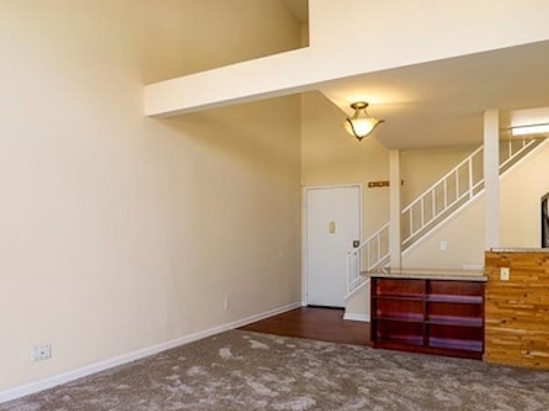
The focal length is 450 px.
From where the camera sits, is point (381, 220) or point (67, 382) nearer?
point (67, 382)

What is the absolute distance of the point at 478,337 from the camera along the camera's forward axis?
4.69 meters

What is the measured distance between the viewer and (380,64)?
137 inches

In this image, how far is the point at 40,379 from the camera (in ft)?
11.0

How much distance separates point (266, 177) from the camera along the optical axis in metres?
6.90

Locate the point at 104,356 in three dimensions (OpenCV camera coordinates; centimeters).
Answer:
(-157, 139, 393)

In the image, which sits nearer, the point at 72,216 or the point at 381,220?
the point at 72,216

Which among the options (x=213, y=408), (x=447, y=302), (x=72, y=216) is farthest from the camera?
(x=447, y=302)

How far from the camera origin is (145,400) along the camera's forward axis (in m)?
3.16

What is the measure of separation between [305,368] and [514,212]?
13.4ft

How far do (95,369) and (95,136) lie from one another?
2.10 meters

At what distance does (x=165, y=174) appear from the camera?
479 cm

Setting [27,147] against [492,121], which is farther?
[492,121]

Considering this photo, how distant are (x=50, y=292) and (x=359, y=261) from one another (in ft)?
16.6

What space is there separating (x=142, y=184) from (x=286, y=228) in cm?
340

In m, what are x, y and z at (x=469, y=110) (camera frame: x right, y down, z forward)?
(1.94, -0.95, 4.88)

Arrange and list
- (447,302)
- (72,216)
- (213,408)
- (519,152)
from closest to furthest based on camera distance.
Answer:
(213,408), (72,216), (447,302), (519,152)

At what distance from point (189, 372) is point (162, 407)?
2.74 feet

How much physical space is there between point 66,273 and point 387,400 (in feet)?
8.97

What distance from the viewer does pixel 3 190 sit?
320 cm

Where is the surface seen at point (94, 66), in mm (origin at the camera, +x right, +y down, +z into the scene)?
(-1645, -1260, 4045)

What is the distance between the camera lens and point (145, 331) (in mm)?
4403

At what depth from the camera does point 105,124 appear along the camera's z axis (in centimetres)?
410
